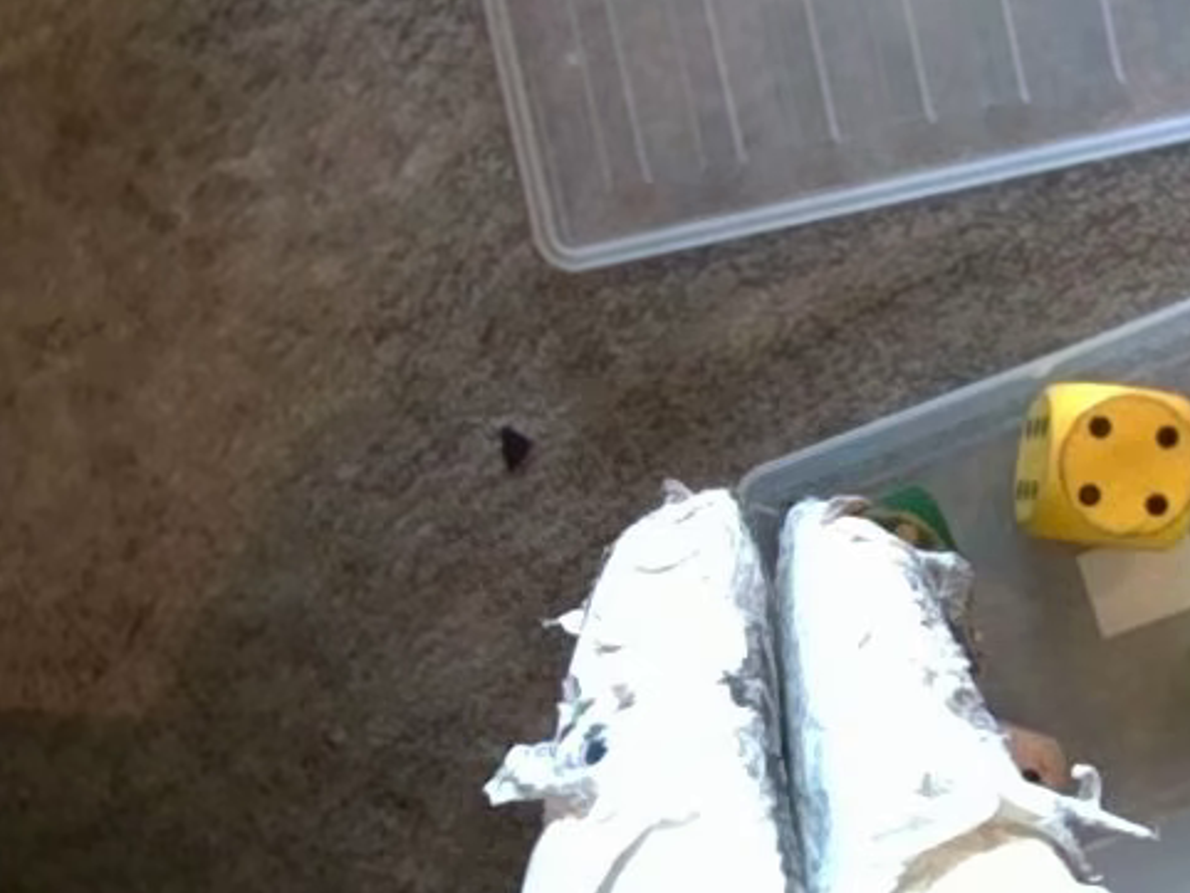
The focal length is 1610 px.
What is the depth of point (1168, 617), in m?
0.563
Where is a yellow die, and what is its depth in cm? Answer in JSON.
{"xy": [1121, 448], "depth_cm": 51.3}
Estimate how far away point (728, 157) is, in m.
0.564
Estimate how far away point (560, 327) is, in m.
0.571
